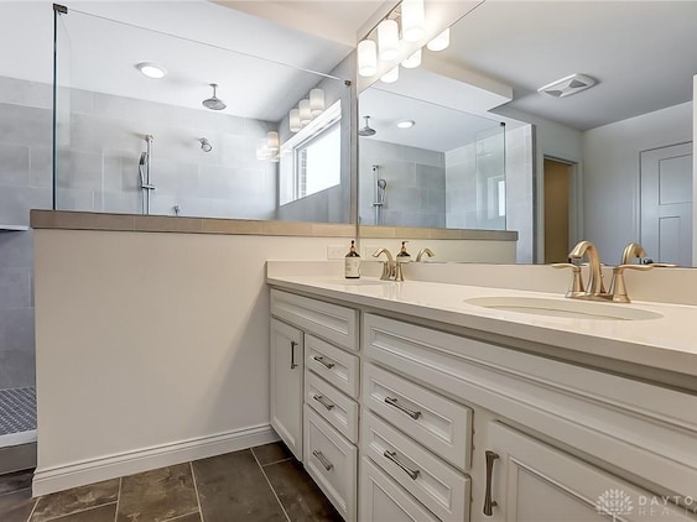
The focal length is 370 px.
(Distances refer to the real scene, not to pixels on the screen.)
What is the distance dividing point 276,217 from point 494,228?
114cm

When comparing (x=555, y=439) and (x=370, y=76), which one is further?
(x=370, y=76)

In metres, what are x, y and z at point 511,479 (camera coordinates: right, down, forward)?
(0.30, 0.40, 0.68)

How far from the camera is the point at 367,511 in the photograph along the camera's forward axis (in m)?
1.09

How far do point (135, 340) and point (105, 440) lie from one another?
43cm

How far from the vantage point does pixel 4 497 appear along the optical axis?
1.40 meters

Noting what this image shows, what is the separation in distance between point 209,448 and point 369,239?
4.41 ft

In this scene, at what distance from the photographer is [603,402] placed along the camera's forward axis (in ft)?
1.79

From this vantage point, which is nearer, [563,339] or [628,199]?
[563,339]

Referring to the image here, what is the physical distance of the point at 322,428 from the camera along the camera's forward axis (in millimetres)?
1328

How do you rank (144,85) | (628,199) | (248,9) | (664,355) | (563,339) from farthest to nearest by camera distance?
(144,85), (248,9), (628,199), (563,339), (664,355)

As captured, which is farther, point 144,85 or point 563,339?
point 144,85

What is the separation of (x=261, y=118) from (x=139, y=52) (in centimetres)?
74

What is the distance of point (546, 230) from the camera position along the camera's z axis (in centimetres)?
127

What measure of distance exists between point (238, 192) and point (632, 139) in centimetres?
185

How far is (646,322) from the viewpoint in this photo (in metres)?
0.71

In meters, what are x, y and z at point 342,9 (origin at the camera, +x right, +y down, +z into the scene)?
(-0.04, -1.32, 1.93)

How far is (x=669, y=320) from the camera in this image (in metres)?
0.74

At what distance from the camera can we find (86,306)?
4.98 feet

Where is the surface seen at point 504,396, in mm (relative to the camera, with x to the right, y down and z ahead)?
(288, 252, 694)

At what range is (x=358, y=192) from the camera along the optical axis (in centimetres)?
217

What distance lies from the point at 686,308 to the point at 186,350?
1791mm

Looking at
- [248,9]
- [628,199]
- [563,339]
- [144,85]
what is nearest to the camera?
[563,339]
